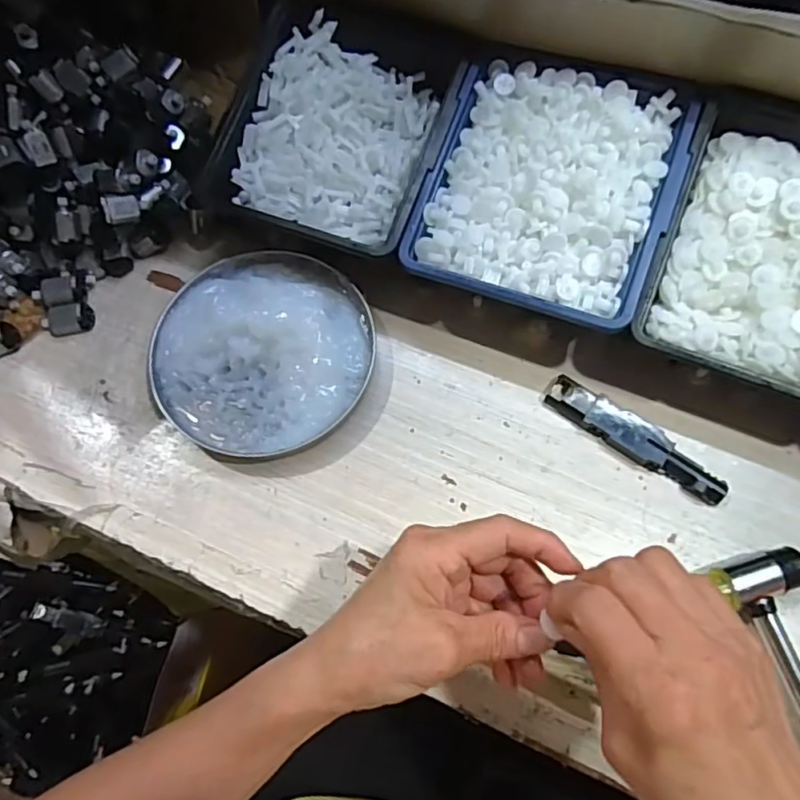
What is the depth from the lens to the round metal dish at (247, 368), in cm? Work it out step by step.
Edges: (148, 356), (375, 356)
True size across the line of sight ~ 15.0 cm
Size in pixels = 375 - 148 = 227 px
Focal length ~ 610 px
Depth = focal length * true size / size in pixels = 610 * 15.0 / 227 = 40.3 cm
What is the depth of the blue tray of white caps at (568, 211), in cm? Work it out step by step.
Edges: (599, 70), (520, 307)
True size across the line of sight ~ 15.3 cm
Size in pixels = sqrt((599 - 520)**2 + (307 - 70)**2) = 250 px
Depth = focal length * true size / size in pixels = 610 * 15.3 / 250 = 37.3 cm
